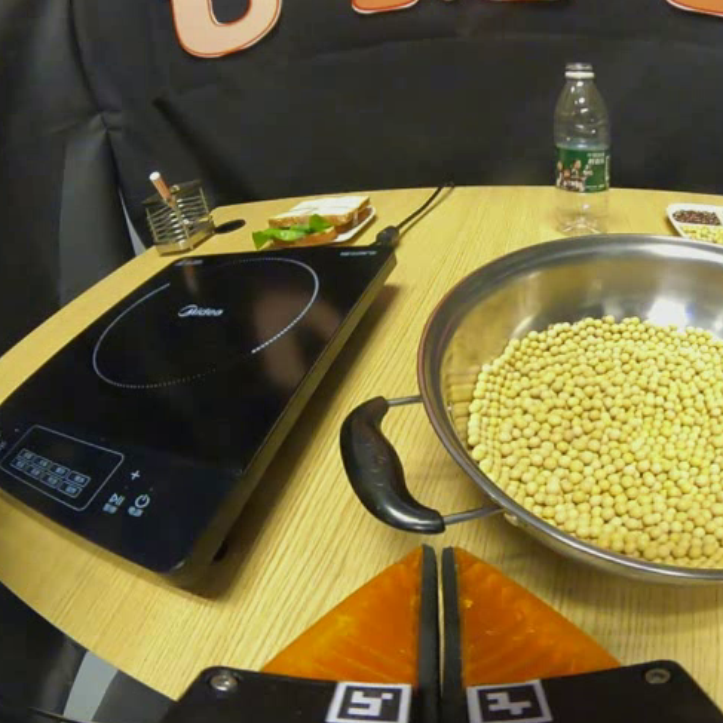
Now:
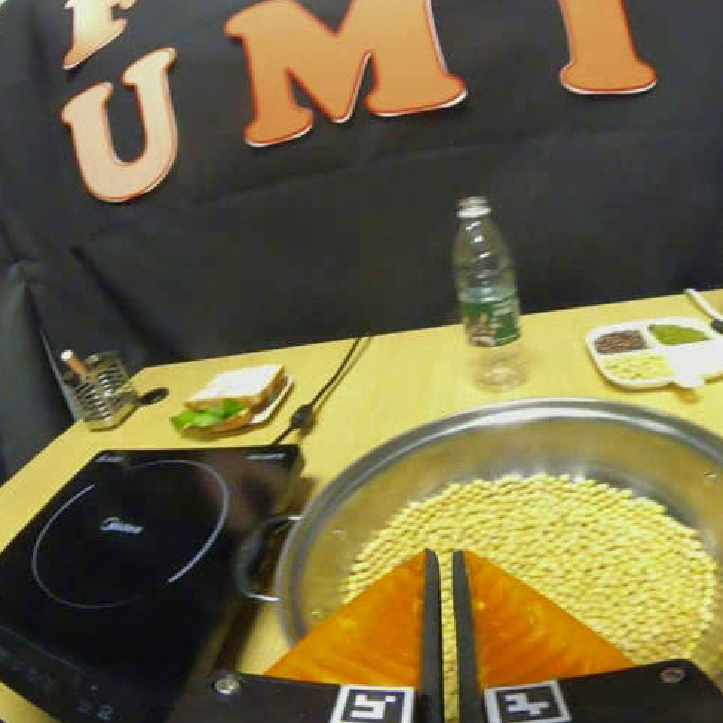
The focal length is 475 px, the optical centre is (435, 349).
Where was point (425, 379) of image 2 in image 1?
[507, 223]
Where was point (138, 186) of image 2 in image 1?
[236, 43]
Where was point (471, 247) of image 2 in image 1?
[572, 104]
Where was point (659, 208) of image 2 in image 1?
out of view
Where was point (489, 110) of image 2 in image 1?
[591, 9]
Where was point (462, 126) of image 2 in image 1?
[564, 18]
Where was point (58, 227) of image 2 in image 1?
[144, 83]
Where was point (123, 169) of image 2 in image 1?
[222, 29]
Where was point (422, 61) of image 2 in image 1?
out of view
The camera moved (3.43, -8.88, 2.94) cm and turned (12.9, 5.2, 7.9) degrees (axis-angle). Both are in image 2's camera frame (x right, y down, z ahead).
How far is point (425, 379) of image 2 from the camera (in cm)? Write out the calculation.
Match in image 1: (507, 223)
Lens distortion: too large to triangulate
Depth by eye ≈ 55.6 cm
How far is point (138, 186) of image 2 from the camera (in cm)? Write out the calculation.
Match in image 1: (236, 43)
Lens distortion: too large to triangulate
Depth by eye ≈ 68.1 cm
